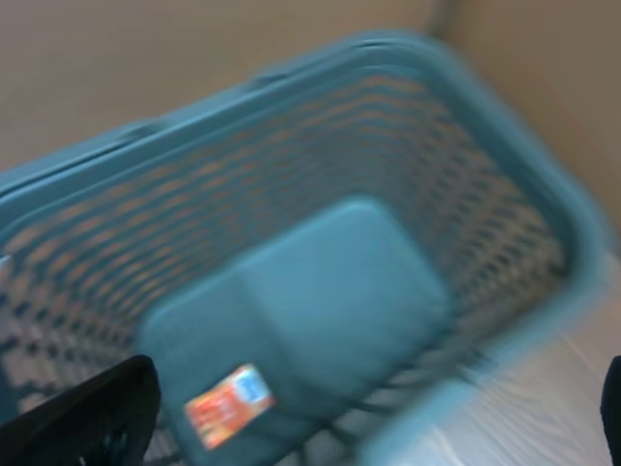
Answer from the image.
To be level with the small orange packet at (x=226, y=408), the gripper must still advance 0.270 m.
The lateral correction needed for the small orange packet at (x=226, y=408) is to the left.
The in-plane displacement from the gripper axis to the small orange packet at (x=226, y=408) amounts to 0.165 m to the left and 0.319 m down.
